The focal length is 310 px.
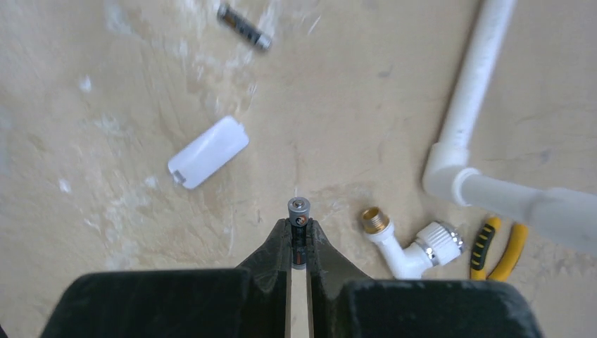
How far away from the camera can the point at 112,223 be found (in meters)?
0.220

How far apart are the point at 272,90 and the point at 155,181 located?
112mm

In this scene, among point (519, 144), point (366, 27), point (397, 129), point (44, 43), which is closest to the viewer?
point (44, 43)

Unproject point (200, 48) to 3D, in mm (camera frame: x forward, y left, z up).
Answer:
(219, 75, 90)

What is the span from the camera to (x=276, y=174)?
252 millimetres

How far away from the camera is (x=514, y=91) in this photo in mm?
320

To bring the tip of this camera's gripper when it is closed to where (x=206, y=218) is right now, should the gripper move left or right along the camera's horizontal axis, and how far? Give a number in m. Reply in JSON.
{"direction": "left", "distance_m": 0.075}

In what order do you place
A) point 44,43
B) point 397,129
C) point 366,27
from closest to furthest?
point 44,43 → point 366,27 → point 397,129

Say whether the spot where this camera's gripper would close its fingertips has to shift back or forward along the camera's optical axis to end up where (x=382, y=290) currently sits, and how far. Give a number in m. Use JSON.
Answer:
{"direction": "back", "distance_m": 0.116}

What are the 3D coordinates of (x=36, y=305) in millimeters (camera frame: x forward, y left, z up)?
(213, 189, -93)

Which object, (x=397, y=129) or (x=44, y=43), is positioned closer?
(x=44, y=43)

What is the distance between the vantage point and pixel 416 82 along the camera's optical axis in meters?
0.280

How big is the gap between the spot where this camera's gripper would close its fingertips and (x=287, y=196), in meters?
0.111

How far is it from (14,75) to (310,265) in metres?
0.226

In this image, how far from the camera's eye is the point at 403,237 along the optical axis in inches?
11.95

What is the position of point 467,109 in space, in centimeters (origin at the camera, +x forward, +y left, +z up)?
(27.0, -14.5, 5.7)

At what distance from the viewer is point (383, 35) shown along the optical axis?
0.262m

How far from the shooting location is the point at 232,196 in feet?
0.800

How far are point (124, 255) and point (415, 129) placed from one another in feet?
0.877

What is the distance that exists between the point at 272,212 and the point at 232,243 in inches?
1.61

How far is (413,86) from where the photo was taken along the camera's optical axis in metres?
0.280

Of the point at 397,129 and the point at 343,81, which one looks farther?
the point at 397,129

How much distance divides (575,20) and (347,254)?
357mm

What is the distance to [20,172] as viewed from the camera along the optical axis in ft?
0.648

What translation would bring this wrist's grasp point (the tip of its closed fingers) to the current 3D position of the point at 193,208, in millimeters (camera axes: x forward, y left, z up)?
(88, 84, -1)

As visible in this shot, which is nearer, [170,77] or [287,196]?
[170,77]

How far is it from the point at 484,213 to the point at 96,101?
374 mm
